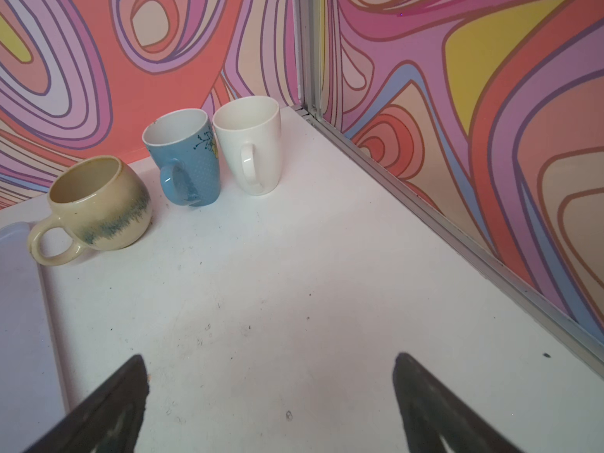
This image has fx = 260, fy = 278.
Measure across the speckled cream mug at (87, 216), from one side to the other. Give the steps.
Physical size ≈ 10.6 cm
Opposite edges: (73, 166), (96, 249)
Size in the image = √((96 - 73)² + (249 - 166)²) = 86 px
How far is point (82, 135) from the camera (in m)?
0.473
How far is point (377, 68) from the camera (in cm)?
36.6
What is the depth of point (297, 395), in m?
0.201
